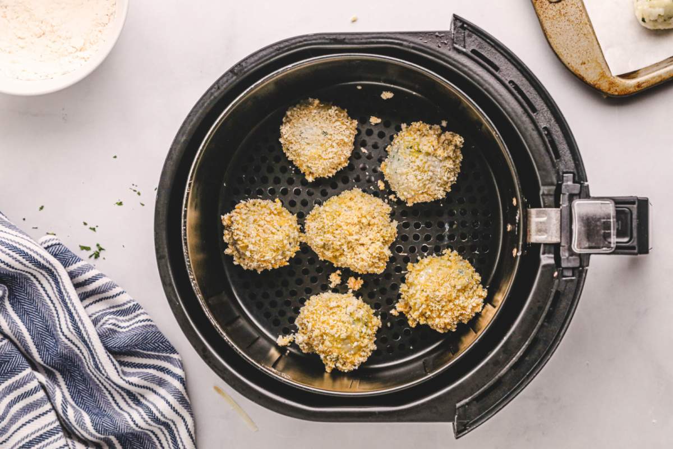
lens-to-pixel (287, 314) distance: 0.652 m
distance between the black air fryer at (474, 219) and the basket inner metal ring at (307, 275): 0.126 m
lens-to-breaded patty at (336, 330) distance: 0.613 m
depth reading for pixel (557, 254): 0.557 m
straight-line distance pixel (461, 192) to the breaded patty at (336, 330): 0.131 m
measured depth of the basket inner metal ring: 0.649 m
